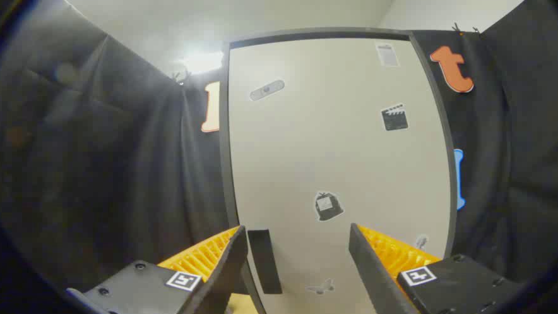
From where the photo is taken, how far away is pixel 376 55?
29.0cm

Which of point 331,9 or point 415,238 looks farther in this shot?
point 331,9

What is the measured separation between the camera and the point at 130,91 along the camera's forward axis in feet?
2.34

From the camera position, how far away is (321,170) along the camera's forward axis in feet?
0.90

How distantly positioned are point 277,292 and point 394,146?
12.33 inches

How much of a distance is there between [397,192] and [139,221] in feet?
2.55

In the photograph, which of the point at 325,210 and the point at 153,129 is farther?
the point at 153,129

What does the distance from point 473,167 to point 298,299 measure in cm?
50.9

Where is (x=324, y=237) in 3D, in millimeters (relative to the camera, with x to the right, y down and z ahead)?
(59, 128, 261)

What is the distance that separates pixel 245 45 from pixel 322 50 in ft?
0.46

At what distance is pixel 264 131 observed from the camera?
291mm

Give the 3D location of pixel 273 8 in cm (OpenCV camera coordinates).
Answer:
(-6.8, -101.8, 93.9)

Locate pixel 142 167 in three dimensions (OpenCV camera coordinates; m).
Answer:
(-0.528, 0.053, 0.675)

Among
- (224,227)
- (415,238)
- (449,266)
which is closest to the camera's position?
(449,266)

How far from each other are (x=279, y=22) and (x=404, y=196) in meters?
1.34

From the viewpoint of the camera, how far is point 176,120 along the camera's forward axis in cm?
89.3

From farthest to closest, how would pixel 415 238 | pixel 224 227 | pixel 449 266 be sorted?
pixel 224 227, pixel 415 238, pixel 449 266

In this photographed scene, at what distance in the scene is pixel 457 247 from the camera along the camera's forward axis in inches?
13.93

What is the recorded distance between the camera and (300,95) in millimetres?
293

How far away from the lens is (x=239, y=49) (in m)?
0.32

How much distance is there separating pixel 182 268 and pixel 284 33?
0.40m

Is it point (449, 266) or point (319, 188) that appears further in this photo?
point (319, 188)

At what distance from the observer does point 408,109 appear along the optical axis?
0.27m
